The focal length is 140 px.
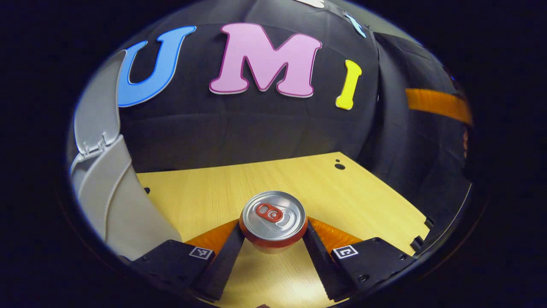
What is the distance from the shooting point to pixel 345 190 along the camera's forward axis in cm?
46.4

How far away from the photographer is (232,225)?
0.121 metres

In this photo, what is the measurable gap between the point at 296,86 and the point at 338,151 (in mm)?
537

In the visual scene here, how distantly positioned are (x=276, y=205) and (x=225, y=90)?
38.4cm

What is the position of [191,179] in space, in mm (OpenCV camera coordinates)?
(-310, 93, 440)

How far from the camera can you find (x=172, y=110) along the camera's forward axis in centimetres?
30.6

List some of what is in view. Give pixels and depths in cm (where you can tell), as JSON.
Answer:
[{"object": "orange band", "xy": [436, 105]}, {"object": "orange-red pop can", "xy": [273, 220], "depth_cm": 10.4}, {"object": "grey bin", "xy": [111, 201]}, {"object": "wooden table", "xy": [342, 192], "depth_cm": 45.2}]

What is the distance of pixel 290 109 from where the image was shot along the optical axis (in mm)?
476

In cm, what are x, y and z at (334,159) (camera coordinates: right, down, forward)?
(32.0, 1.2, 68.2)

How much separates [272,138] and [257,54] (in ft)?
1.184

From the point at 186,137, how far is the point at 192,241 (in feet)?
1.375

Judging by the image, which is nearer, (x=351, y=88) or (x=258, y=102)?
(x=258, y=102)

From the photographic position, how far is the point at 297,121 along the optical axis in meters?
0.522

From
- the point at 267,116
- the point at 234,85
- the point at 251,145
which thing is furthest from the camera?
the point at 251,145

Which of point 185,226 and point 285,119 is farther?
point 285,119

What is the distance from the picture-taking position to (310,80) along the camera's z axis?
0.411 meters

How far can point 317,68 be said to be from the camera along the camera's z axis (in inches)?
15.18

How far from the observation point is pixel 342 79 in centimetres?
45.4
